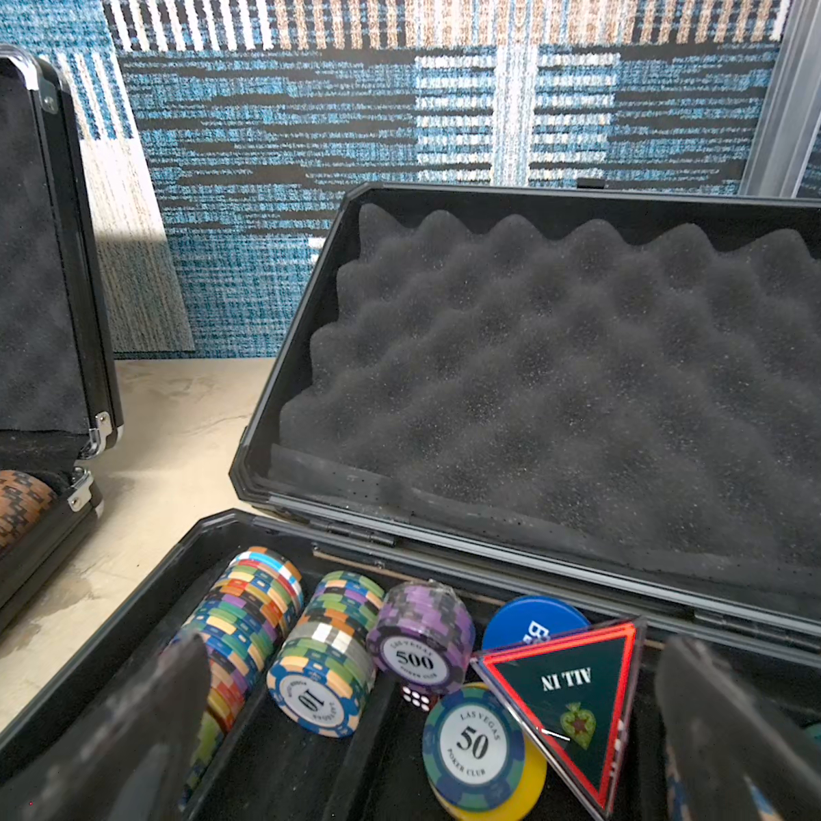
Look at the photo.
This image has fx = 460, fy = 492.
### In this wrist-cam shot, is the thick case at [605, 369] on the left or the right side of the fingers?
Aligning the TCP with the thick case at [605, 369] requires a shift to the right.

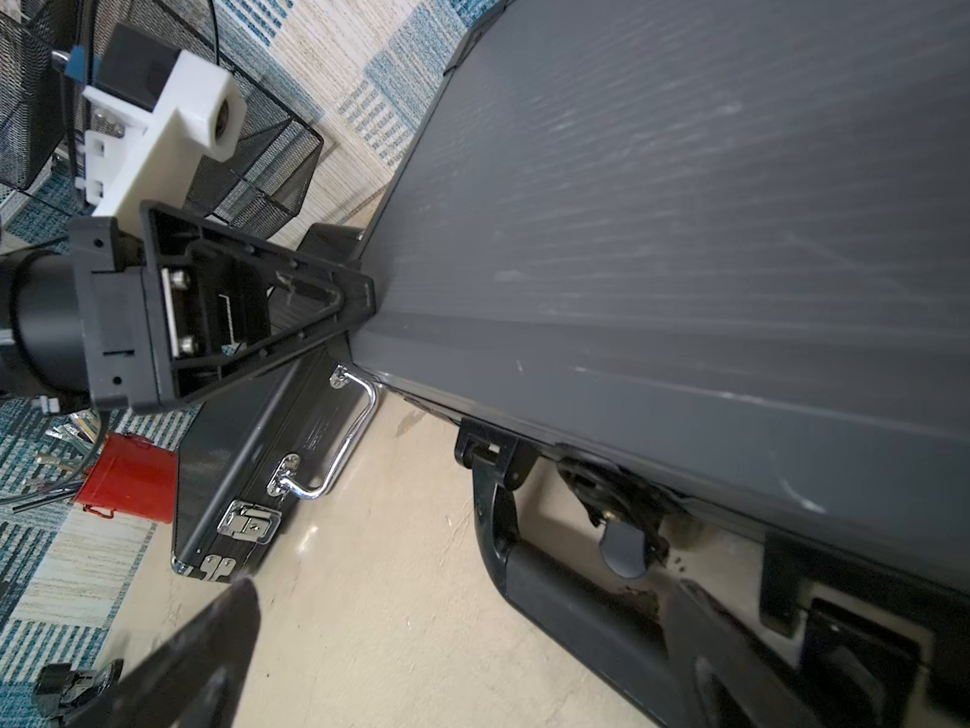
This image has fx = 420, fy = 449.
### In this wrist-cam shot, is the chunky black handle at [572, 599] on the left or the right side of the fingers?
Aligning the TCP with the chunky black handle at [572, 599] requires a shift to the right.

